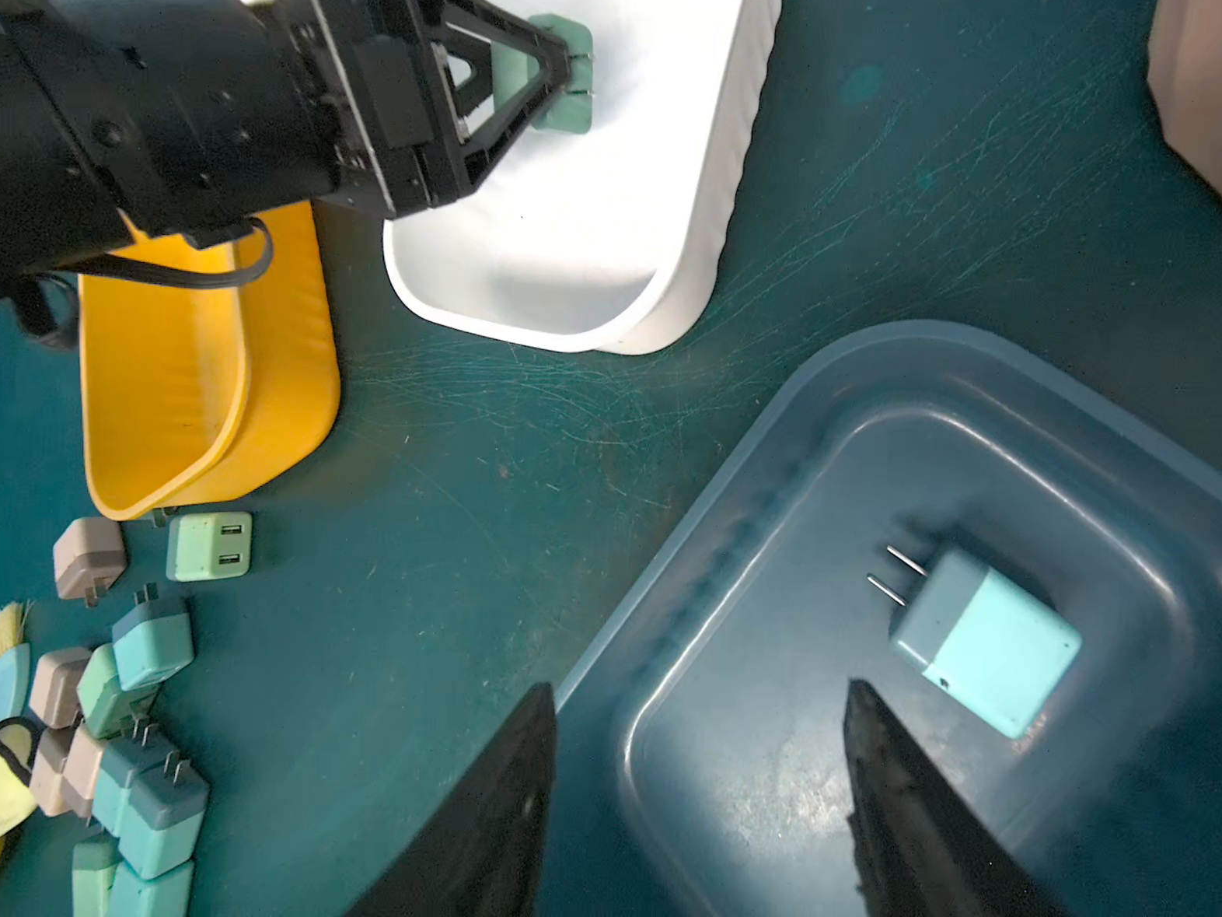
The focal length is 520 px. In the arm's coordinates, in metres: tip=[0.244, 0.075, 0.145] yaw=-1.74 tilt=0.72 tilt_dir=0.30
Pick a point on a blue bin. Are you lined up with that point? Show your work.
Blue bin: at (750, 437)
Going straight down, the gripper lands at: (820, 612)
Gap right in the picture: about -0.012 m
Gap up in the picture: about 0.061 m
Picture right, in the arm's axes = (cos(yaw), sin(yaw)) = (cos(-1.74), sin(-1.74)) = (-0.168, -0.986)
Picture up, in the arm's axes = (-sin(yaw), cos(yaw)) = (0.986, -0.168)
Move = gap right * picture right + gap up * picture up = -0.012 * (-0.168, -0.986) + 0.061 * (0.986, -0.168) = (0.062, 0.002) m
Target = tip + move = (0.244, 0.075) + (0.062, 0.002) = (0.306, 0.077) m
Length of the move = sqrt(0.062^2 + 0.002^2) = 0.062 m
Lined up (within 0.02 m)? 0.062 >= 0.02, so no
